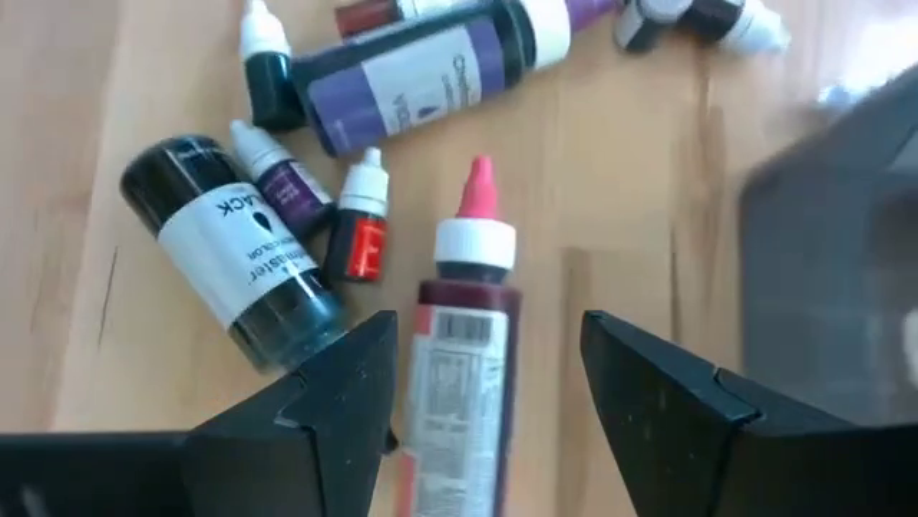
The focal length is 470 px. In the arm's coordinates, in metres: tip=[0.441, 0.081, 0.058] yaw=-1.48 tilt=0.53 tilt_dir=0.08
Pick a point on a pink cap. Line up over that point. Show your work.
Pink cap: at (479, 193)
Where the gripper would land: (491, 337)
Gap right in the image ~ -0.002 m
Gap up in the image ~ 0.049 m
Image right, in the arm's axes = (cos(yaw), sin(yaw)) = (cos(-1.48), sin(-1.48)) = (0.091, -0.996)
Image up, in the arm's axes = (-sin(yaw), cos(yaw)) = (0.996, 0.091)
Move = gap right * image right + gap up * image up = -0.002 * (0.091, -0.996) + 0.049 * (0.996, 0.091) = (0.049, 0.006) m
Goal = tip + move = (0.441, 0.081) + (0.049, 0.006) = (0.490, 0.087) m
Length of the move = sqrt(0.049**2 + 0.006**2) = 0.049 m
Lined up to begin with (within 0.02 m)? 0.049 >= 0.02, so no
